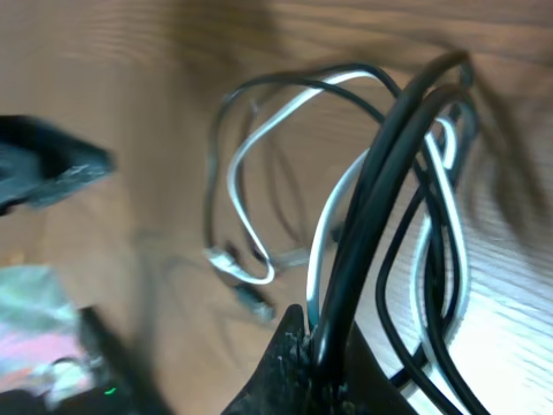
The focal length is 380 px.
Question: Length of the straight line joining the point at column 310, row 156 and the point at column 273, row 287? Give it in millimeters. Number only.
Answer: 106

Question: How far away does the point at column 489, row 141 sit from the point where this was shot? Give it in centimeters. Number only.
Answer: 16.8

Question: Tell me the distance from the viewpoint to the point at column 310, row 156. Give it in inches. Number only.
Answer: 10.0

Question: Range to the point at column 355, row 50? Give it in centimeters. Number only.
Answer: 22.4

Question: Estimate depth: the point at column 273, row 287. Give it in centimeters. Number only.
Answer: 29.1

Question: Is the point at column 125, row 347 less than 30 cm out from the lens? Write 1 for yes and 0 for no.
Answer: 0

